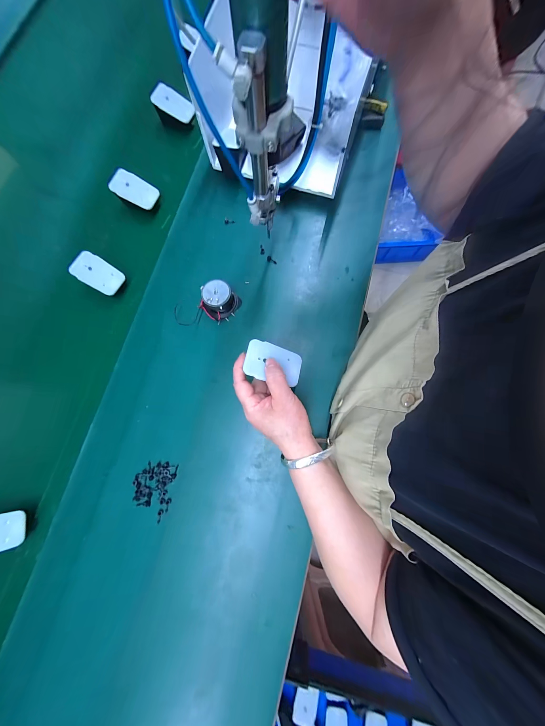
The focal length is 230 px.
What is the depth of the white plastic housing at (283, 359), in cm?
28.0
